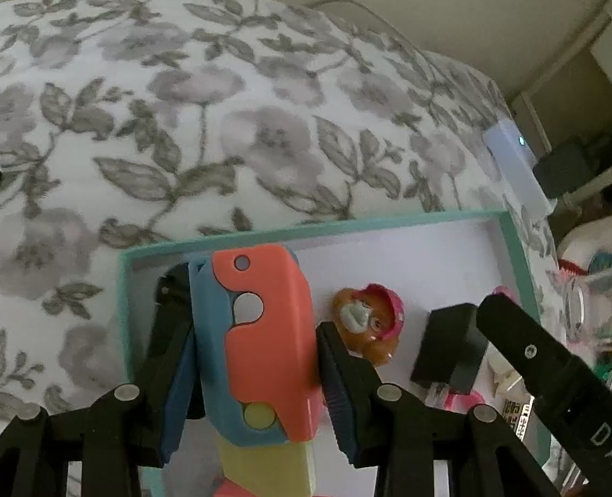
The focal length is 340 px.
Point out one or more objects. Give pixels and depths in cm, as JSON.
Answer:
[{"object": "teal-rimmed white box", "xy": [310, 228], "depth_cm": 18.0}, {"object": "black toy car", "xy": [169, 301], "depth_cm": 14.4}]

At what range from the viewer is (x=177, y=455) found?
142mm

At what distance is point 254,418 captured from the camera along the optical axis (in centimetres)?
9.6

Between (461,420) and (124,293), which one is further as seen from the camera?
(124,293)

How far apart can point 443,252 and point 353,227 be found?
0.305ft

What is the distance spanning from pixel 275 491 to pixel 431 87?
38.1 cm

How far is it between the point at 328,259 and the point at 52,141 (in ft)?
0.662

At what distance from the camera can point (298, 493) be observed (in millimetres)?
97

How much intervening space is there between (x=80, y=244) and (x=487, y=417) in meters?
0.203

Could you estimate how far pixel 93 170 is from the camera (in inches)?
6.85

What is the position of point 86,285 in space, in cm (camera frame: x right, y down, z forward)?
(-12.0, 2.1, 15.5)

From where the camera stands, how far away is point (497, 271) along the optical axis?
0.263 meters

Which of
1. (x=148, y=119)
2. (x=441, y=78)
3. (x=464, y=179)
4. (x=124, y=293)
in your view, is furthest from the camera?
(x=441, y=78)

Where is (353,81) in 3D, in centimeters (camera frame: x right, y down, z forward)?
(4.8, -15.1, 27.6)

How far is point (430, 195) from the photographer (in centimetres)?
26.0

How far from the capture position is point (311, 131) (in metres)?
0.237

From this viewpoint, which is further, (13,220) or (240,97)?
(240,97)

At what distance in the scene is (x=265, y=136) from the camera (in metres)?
0.222
